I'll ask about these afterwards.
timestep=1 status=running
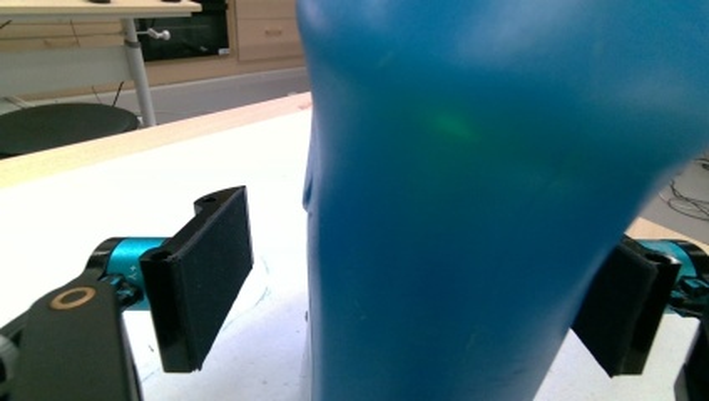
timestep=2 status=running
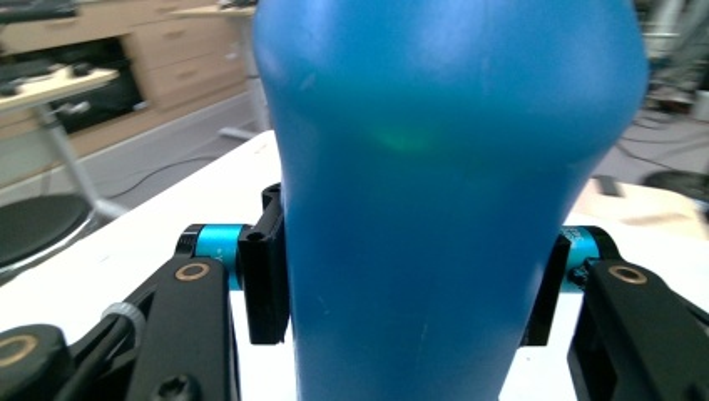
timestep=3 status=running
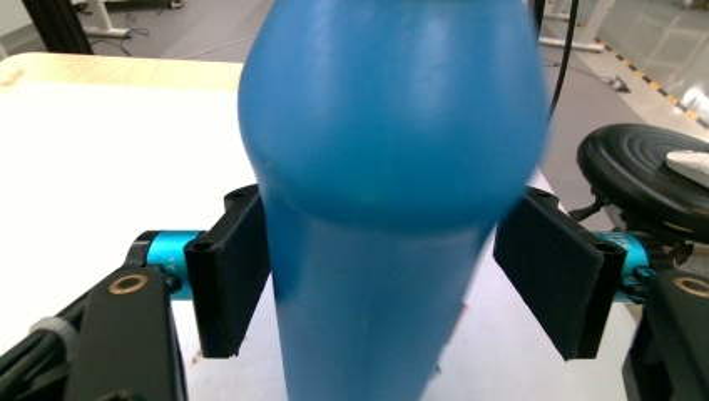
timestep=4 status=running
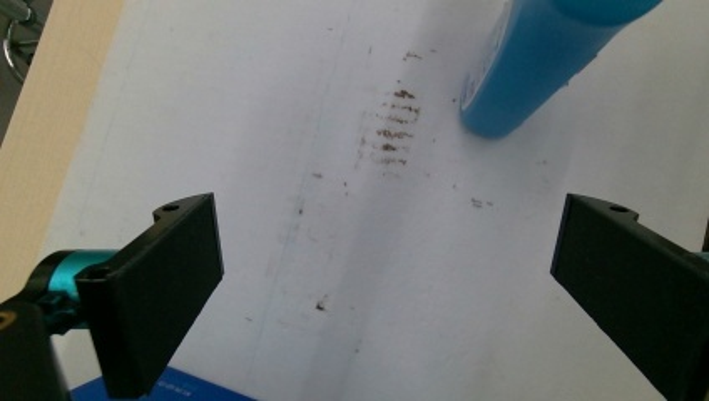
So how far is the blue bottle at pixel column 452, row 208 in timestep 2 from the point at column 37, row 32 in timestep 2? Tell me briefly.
Roughly 2126 millimetres.

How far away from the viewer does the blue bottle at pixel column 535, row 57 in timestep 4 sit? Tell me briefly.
Roughly 165 millimetres from the viewpoint.

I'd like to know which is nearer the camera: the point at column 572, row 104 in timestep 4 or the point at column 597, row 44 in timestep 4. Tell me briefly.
Closer: the point at column 597, row 44 in timestep 4

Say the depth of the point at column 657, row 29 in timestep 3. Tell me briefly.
2359 millimetres, roughly.

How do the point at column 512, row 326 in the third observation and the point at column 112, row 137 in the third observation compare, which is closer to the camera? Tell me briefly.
The point at column 512, row 326 in the third observation.

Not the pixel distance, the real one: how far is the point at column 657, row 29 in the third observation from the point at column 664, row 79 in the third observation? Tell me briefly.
590 millimetres

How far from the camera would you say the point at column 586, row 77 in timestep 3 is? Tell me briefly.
It's roughly 2134 millimetres from the lens.

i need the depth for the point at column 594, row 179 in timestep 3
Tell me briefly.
That's 651 millimetres.

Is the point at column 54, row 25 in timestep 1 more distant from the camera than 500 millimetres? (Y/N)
Y

